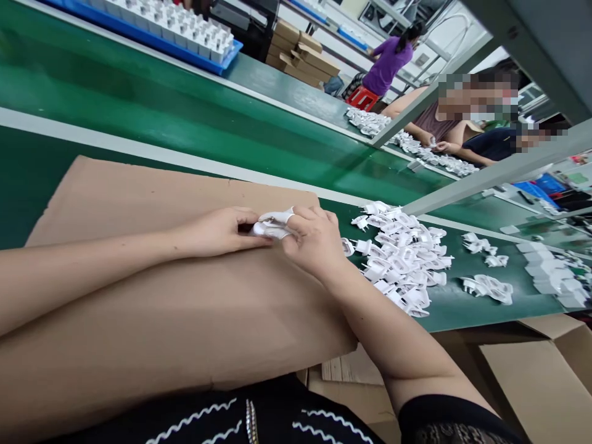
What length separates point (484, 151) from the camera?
5.153 ft

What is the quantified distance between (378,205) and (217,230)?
408 mm

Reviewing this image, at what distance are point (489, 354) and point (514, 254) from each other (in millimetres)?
573

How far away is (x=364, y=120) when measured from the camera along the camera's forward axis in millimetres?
810

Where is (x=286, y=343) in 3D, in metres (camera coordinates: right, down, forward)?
(-0.012, 0.200, 0.234)

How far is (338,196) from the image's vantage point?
0.462 metres

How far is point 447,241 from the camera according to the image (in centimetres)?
60.4

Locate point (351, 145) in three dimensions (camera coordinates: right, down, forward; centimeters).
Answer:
(20.0, -36.9, 70.2)

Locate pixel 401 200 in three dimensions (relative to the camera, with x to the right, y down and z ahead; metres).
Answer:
(0.344, -0.094, 0.620)

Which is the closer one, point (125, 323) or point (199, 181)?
point (125, 323)

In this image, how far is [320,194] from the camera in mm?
433

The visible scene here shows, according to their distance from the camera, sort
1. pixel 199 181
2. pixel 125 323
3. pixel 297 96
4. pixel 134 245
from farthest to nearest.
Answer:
pixel 297 96 > pixel 199 181 > pixel 125 323 > pixel 134 245

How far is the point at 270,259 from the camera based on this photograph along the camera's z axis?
0.978 feet

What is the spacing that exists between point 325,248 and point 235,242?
113 mm

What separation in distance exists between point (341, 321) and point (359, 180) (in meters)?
0.484

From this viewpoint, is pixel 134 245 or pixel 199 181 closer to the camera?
pixel 134 245

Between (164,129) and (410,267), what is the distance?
0.602 metres

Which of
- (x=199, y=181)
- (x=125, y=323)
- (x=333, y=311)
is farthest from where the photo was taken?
(x=199, y=181)

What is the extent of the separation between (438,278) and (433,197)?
0.845ft

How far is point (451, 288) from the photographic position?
0.450 meters

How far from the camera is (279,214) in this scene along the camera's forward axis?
24.8cm

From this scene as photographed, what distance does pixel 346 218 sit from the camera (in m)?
0.434
